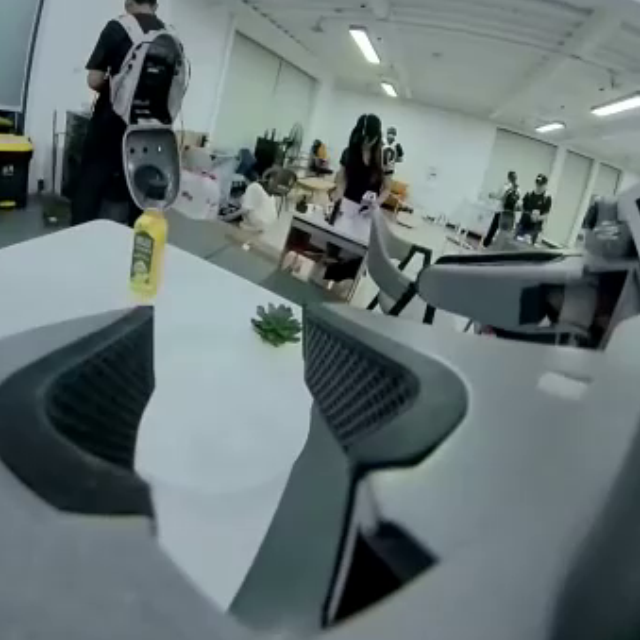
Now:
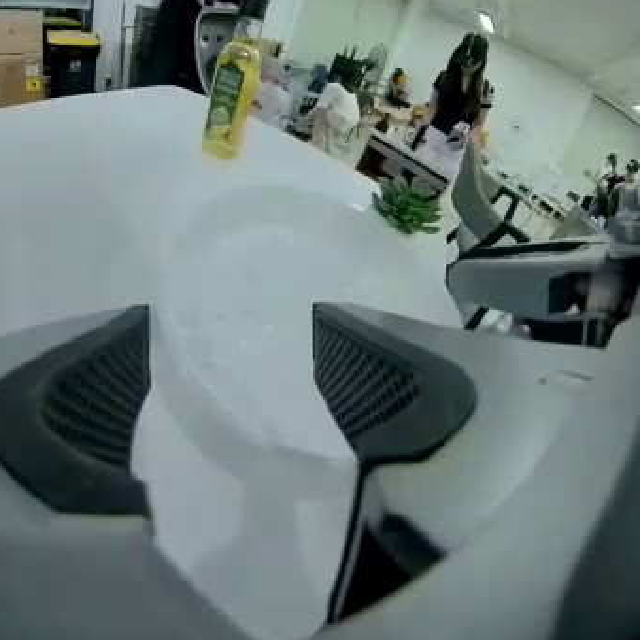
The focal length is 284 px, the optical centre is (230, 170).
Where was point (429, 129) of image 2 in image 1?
[343, 201]
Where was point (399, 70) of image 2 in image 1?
[317, 142]
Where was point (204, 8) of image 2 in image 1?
[130, 126]
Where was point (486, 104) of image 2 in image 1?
[388, 171]
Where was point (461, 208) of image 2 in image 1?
[376, 276]
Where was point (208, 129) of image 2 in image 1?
[132, 276]
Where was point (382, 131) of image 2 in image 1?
[302, 211]
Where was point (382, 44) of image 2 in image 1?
[298, 123]
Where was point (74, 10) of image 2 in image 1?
[7, 111]
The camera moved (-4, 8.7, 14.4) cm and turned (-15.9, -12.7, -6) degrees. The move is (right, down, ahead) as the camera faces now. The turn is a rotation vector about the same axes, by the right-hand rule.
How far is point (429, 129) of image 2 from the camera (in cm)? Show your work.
Match in image 1: (343, 201)
Lens distortion: too large to triangulate
Estimated depth ~ 155.7 cm
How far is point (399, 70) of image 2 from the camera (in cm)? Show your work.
Match in image 1: (317, 142)
Lens distortion: too large to triangulate
Estimated depth ~ 544.5 cm
